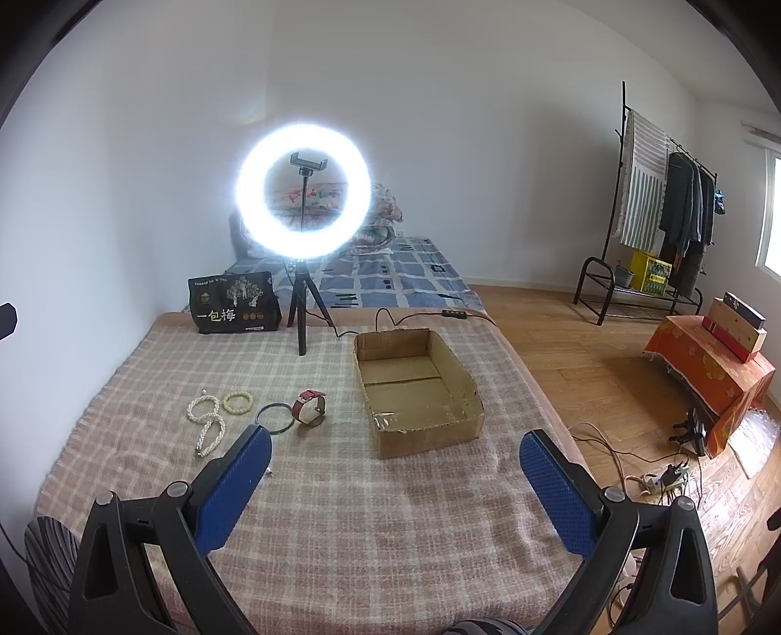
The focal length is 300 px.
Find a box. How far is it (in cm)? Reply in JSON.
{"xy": [421, 397], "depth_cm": 53.3}
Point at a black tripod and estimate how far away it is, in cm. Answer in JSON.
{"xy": [307, 168], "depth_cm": 48.5}
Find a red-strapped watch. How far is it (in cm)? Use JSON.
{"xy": [307, 395], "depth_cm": 45.3}
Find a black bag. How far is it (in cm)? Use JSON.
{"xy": [229, 303], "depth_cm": 66.3}
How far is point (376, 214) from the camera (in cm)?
123.6
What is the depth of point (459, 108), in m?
1.374
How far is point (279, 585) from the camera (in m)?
0.240
